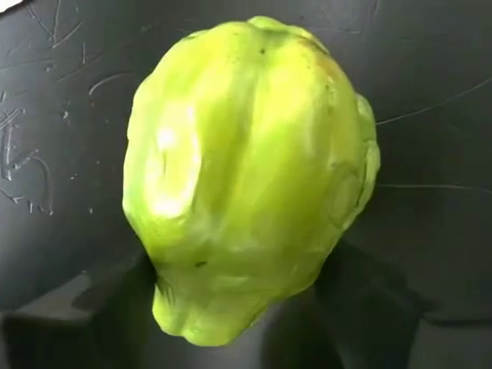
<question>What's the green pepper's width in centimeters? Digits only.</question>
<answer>6.5</answer>
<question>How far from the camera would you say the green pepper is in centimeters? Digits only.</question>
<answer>6.9</answer>
